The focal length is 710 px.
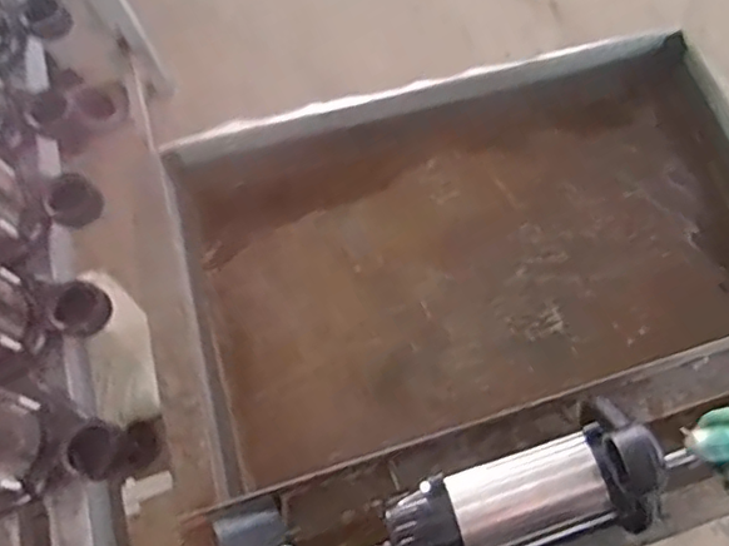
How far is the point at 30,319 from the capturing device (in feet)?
2.53

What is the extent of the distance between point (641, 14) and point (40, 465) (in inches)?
72.76

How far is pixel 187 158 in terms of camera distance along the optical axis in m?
0.90

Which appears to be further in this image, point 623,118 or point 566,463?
point 623,118

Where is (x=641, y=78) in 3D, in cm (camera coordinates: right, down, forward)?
(39.6, -27.7, 95.2)

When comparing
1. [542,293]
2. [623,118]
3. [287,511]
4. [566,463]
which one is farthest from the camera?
[623,118]

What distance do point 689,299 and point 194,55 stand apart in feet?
5.07

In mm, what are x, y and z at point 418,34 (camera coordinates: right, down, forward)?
(166, -682, 2007)

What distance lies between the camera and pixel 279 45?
202.5 centimetres

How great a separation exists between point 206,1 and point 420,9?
1.936ft

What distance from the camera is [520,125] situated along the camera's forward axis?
983 millimetres

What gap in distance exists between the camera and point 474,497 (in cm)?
60.2

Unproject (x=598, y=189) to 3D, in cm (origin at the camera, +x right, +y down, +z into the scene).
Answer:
(33.3, -11.8, 95.9)

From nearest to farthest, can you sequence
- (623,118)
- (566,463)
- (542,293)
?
(566,463) → (542,293) → (623,118)

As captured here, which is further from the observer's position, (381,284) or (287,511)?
(381,284)

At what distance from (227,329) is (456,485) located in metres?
0.41

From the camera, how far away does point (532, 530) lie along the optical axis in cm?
59.3

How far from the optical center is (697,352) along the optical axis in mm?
712

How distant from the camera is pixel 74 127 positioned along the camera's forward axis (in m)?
1.81

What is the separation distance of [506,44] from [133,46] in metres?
0.93

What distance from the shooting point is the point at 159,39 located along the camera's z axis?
6.491 feet

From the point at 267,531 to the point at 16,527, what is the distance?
0.780 ft
